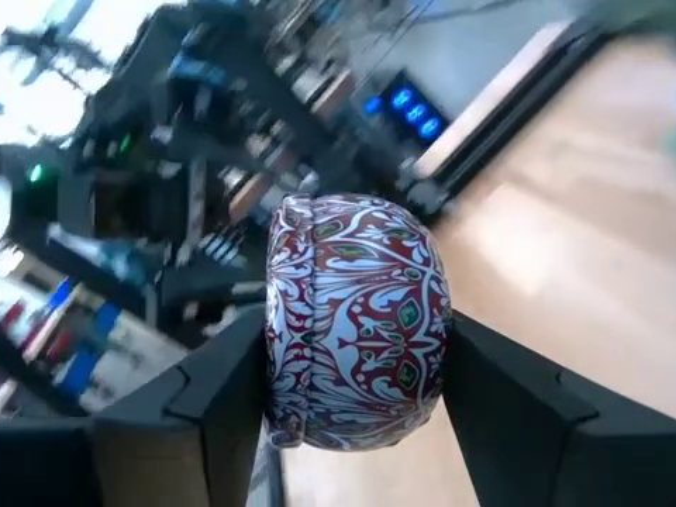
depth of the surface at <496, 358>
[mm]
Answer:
80
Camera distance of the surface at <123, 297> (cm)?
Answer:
64.6
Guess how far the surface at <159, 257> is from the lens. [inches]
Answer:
13.1
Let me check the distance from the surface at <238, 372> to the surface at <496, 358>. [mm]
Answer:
44
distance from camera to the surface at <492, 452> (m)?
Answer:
0.081
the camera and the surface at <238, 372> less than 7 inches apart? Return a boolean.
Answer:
true
